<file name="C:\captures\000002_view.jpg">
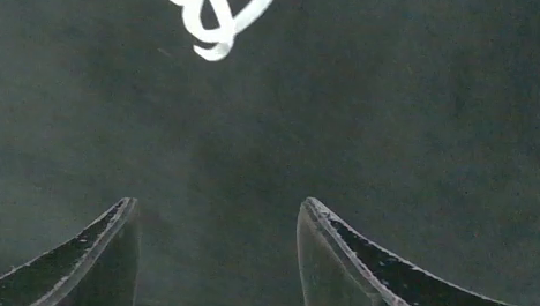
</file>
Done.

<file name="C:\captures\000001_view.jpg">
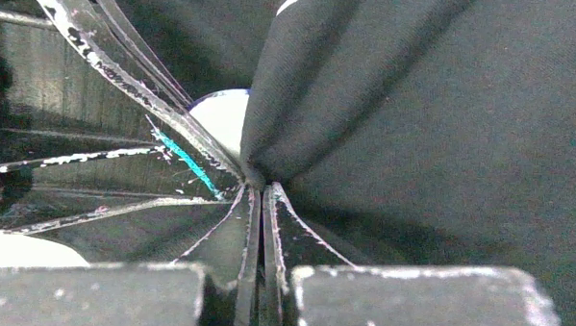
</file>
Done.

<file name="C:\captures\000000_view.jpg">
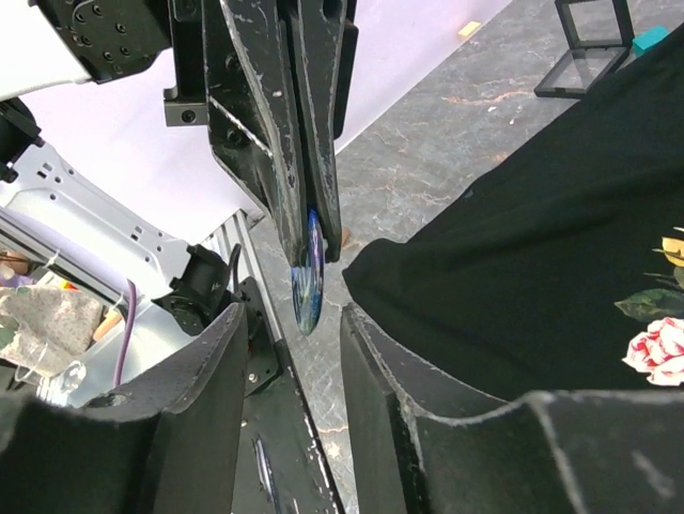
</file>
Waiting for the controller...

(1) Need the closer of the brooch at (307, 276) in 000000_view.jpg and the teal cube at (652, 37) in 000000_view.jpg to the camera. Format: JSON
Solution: {"value": "brooch"}
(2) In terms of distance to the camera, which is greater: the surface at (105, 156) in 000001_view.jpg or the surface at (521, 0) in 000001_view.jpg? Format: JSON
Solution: {"value": "surface at (521, 0) in 000001_view.jpg"}
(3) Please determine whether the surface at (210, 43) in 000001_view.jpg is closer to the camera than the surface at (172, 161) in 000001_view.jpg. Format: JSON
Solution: {"value": false}
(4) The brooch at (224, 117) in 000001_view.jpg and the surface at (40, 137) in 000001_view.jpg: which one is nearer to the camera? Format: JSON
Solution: {"value": "surface at (40, 137) in 000001_view.jpg"}
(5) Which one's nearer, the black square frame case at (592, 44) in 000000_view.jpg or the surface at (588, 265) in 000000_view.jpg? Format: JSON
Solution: {"value": "surface at (588, 265) in 000000_view.jpg"}
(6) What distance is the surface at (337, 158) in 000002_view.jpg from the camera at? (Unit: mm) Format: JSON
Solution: {"value_mm": 184}
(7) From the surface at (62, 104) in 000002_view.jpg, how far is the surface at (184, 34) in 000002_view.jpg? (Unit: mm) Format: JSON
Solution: {"value_mm": 52}
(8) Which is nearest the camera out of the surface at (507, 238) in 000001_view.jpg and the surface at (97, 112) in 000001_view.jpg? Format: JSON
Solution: {"value": "surface at (97, 112) in 000001_view.jpg"}
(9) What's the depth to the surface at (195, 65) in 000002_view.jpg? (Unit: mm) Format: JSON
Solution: {"value_mm": 176}
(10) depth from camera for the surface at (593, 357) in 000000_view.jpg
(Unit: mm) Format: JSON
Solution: {"value_mm": 360}
